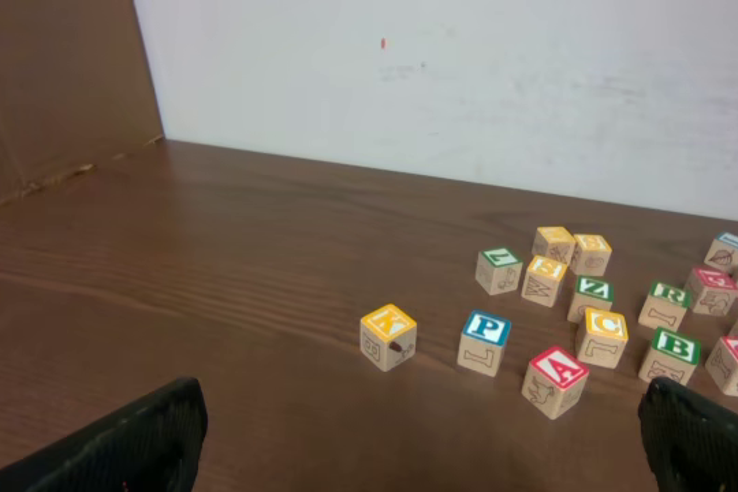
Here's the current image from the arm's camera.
1. How far do I need to slide sideways to line up with the block located at column 555, row 381?
Right by 8.6 cm
2. Along the gripper's axis, how far is the block located at column 555, row 381 ahead of the jaws?
About 14.4 cm
